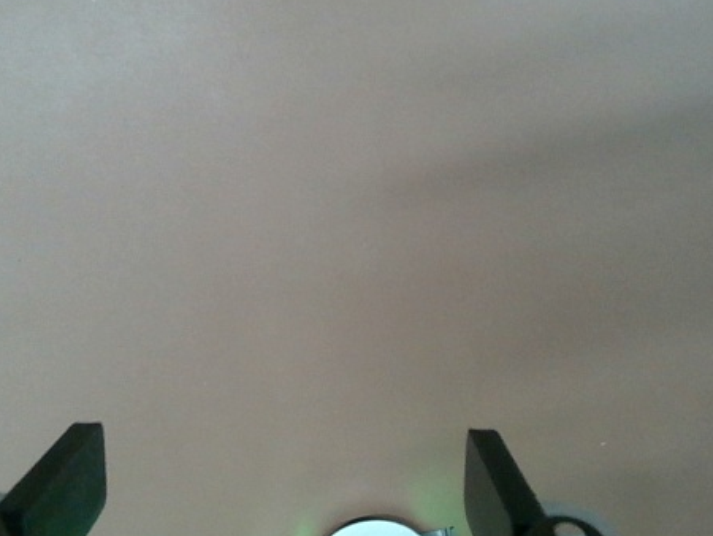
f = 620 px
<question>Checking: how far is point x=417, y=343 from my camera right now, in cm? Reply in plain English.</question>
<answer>The camera sees point x=417, y=343 at a depth of 69.2 cm.</answer>
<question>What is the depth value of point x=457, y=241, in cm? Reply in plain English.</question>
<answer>The depth of point x=457, y=241 is 65.5 cm.</answer>
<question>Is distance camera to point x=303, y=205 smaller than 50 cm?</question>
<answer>No.</answer>
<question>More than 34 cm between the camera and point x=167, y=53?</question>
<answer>Yes.</answer>
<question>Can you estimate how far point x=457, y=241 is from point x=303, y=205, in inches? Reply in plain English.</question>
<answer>The actual distance between point x=303, y=205 and point x=457, y=241 is close to 6.6 in.</answer>
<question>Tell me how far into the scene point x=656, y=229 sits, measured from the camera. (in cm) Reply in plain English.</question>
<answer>Point x=656, y=229 lies at roughly 67.3 cm from the camera.</answer>
